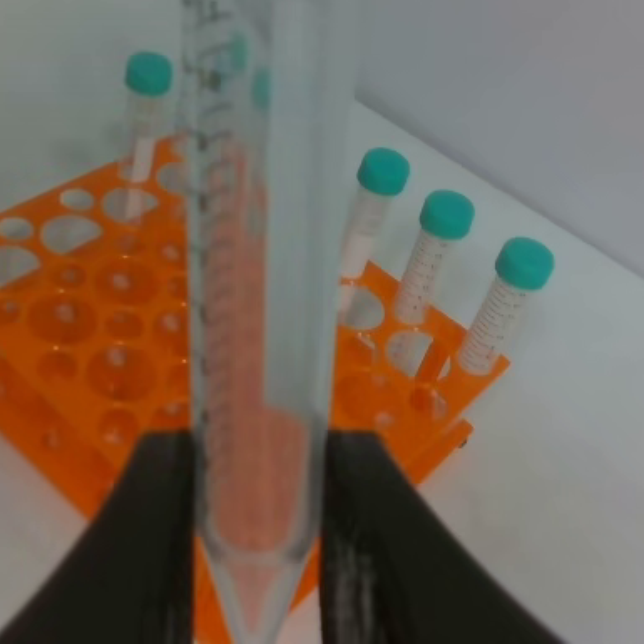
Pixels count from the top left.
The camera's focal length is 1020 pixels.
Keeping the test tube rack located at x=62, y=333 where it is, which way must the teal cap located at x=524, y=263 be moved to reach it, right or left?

left

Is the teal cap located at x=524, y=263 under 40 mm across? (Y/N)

Y

